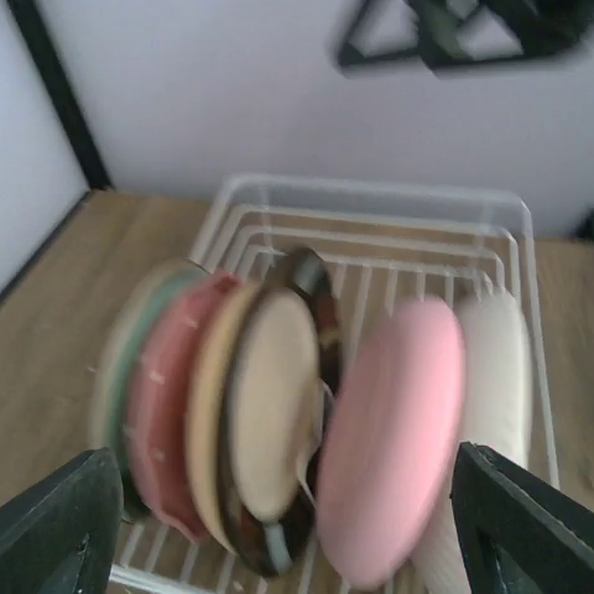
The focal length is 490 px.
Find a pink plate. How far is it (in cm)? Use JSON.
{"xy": [159, 396], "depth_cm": 28.6}
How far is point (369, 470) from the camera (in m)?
0.265
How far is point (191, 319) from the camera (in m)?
0.312
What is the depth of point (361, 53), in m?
0.250
